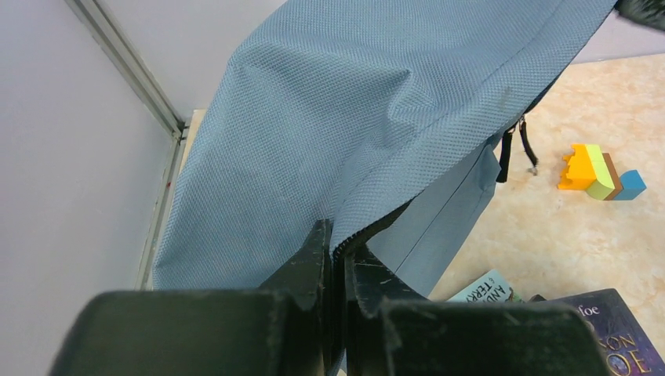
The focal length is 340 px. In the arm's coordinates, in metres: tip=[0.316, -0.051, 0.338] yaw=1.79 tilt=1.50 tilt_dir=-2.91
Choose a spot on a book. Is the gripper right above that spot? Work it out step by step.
Book: at (490, 289)
Going straight down, the gripper lands at: (338, 231)
Error right in the picture: about 0.160 m
Error up in the picture: about 0.072 m (measured parallel to the ground, though from here the point appears below the landing spot)
Picture right, in the arm's axes = (cos(yaw), sin(yaw)) = (cos(1.79), sin(1.79)) = (-0.217, 0.976)
Picture up, in the arm's axes = (-sin(yaw), cos(yaw)) = (-0.976, -0.217)
Move = error right * picture right + error up * picture up = 0.160 * (-0.217, 0.976) + 0.072 * (-0.976, -0.217) = (-0.105, 0.141) m
Target = tip + move = (0.316, -0.051) + (-0.105, 0.141) = (0.211, 0.090) m
Distance to move = sqrt((-0.105)^2 + 0.141^2) = 0.176 m
Lined up (within 0.02 m)? 0.176 >= 0.02, so no
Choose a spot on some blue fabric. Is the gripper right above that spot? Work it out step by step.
Blue fabric: at (375, 90)
Going straight down, the gripper lands at: (338, 231)
Error right in the picture: about 0.019 m
Error up in the picture: about 0.033 m
Picture right, in the arm's axes = (cos(yaw), sin(yaw)) = (cos(1.79), sin(1.79)) = (-0.217, 0.976)
Picture up, in the arm's axes = (-sin(yaw), cos(yaw)) = (-0.976, -0.217)
Move = error right * picture right + error up * picture up = 0.019 * (-0.217, 0.976) + 0.033 * (-0.976, -0.217) = (-0.036, 0.011) m
Target = tip + move = (0.316, -0.051) + (-0.036, 0.011) = (0.280, -0.040) m
Distance to move = sqrt((-0.036)^2 + 0.011^2) = 0.038 m
Lined up (within 0.02 m)? 0.038 >= 0.02, so no
